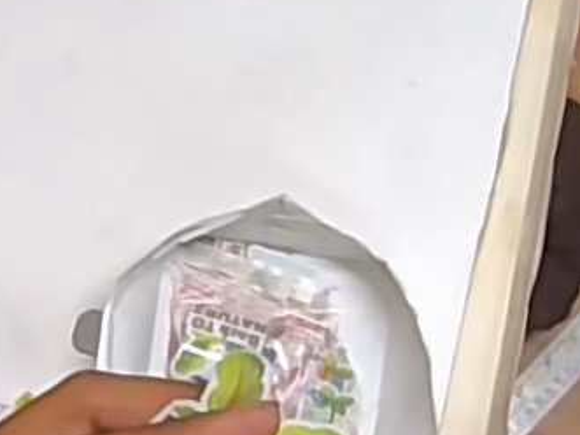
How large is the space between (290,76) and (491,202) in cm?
13.7

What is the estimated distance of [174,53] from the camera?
0.642 metres

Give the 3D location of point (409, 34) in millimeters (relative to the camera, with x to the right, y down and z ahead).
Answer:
(69, -107, 634)

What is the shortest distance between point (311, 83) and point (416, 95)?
6.1 cm

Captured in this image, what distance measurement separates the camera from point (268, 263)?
0.579 metres

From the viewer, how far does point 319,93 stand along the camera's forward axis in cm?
63.4

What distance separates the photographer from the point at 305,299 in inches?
22.67

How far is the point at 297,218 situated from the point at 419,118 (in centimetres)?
11.8

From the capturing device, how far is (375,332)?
57.2 cm

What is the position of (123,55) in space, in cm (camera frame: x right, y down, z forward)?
(-10.0, -9.7, 63.8)

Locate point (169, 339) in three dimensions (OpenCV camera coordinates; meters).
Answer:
(-0.063, 0.063, 0.560)

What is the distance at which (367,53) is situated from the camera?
63.6 centimetres

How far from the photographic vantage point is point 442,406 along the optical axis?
570 millimetres

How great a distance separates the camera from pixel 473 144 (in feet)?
2.019

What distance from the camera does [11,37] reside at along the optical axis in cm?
63.0
